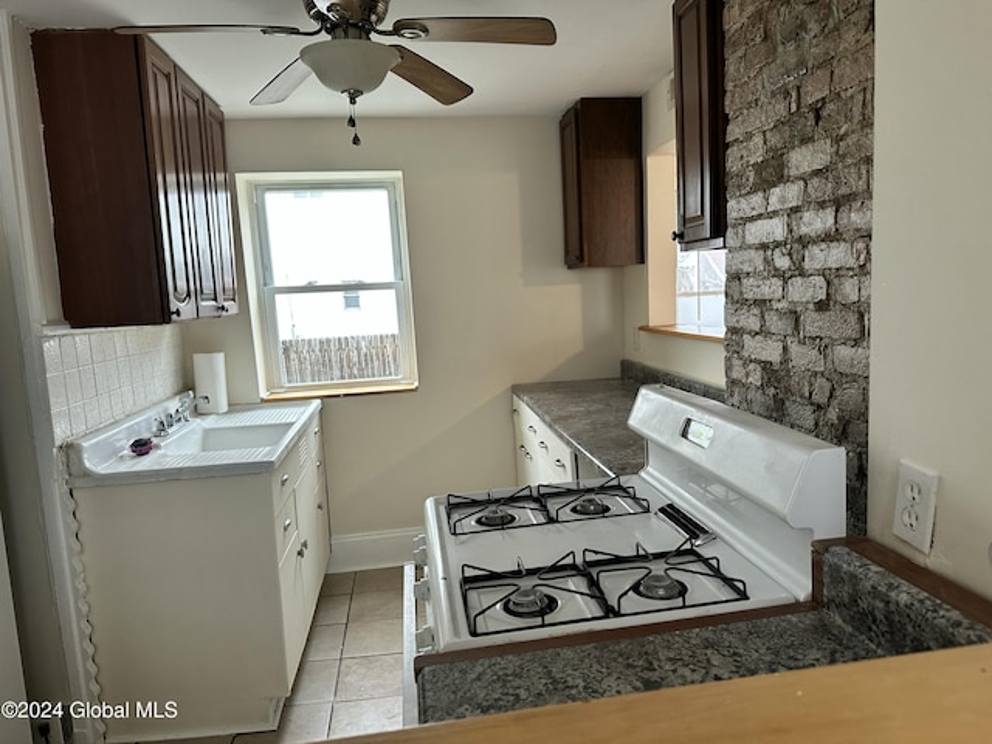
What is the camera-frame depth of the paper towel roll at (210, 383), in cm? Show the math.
Edges: (208, 352), (212, 414)
Actual span across the line of sight ≈ 30.9 cm
Span in the image = sqrt((212 - 208)^2 + (414 - 352)^2) = 62 px
Focal length ≈ 640 px
Depth = focal length * actual span / span in the image = 640 * 30.9 / 62 = 319.0 cm
